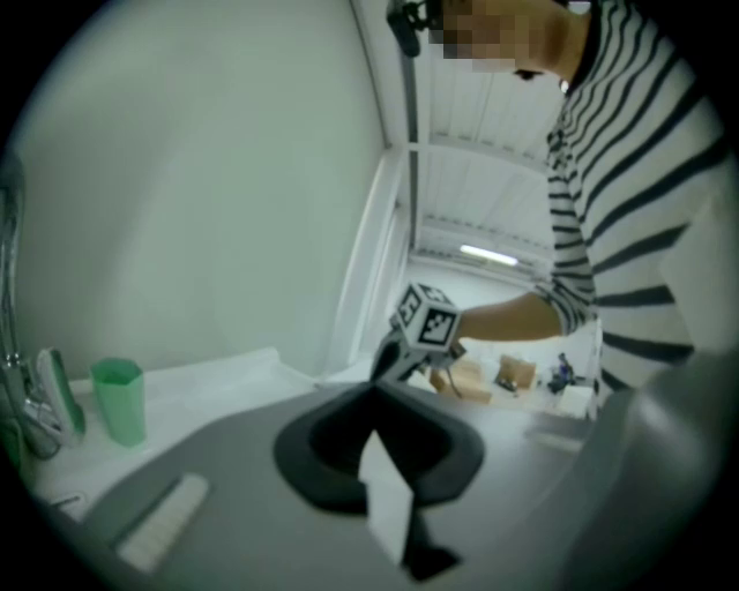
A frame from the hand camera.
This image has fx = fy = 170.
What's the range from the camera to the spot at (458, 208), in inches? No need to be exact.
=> 94 inches
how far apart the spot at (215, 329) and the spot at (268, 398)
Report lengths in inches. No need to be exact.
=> 10 inches
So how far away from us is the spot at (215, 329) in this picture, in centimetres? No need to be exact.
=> 38 centimetres
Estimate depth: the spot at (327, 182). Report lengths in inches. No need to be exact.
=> 29 inches
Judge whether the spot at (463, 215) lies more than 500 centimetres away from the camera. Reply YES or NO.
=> NO
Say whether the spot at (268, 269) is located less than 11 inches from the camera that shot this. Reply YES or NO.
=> NO
